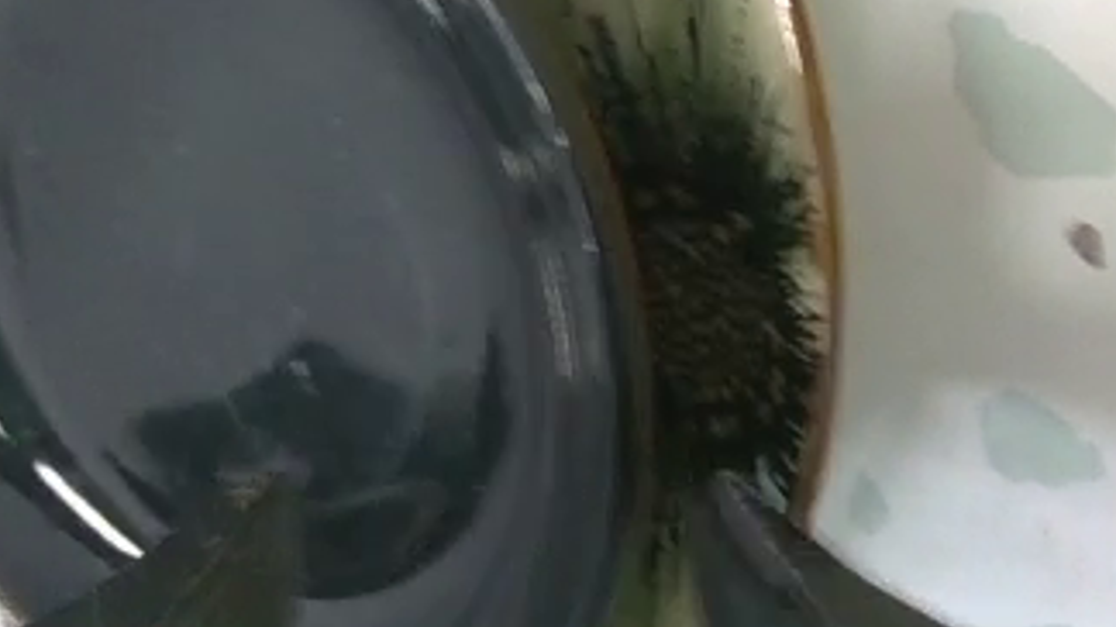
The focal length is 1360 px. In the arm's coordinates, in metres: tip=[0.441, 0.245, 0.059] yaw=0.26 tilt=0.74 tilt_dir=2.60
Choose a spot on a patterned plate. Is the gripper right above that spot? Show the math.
Patterned plate: pixel (697, 149)
Where the gripper would land: (548, 459)
Gap right in the picture ≈ 0.010 m
Gap up in the picture ≈ 0.035 m
Picture right, in the arm's axes = (cos(yaw), sin(yaw)) = (cos(0.26), sin(0.26)) = (0.966, 0.257)
Picture up, in the arm's axes = (-sin(yaw), cos(yaw)) = (-0.257, 0.966)
Move = gap right × picture right + gap up × picture up = 0.010 × (0.966, 0.257) + 0.035 × (-0.257, 0.966) = (0.001, 0.036) m
Target = tip + move = (0.441, 0.245) + (0.001, 0.036) = (0.442, 0.281) m
Distance to move = √(0.001² + 0.036²) = 0.036 m
Lined up (within 0.02 m)? 0.036 ≥ 0.02, so no
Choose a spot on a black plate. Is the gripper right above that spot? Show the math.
Black plate: pixel (163, 184)
Where the gripper would land: (548, 459)
Gap right in the picture ≈ -0.066 m
Gap up in the picture ≈ 0.023 m
Picture right, in the arm's axes = (cos(yaw), sin(yaw)) = (cos(0.26), sin(0.26)) = (0.966, 0.257)
Picture up, in the arm's axes = (-sin(yaw), cos(yaw)) = (-0.257, 0.966)
Move = gap right × picture right + gap up × picture up = -0.066 × (0.966, 0.257) + 0.023 × (-0.257, 0.966) = (-0.070, 0.005) m
Target = tip + move = (0.441, 0.245) + (-0.070, 0.005) = (0.371, 0.250) m
Distance to move = √((-0.070)² + 0.005²) = 0.070 m
Lined up (within 0.02 m)? 0.070 ≥ 0.02, so no
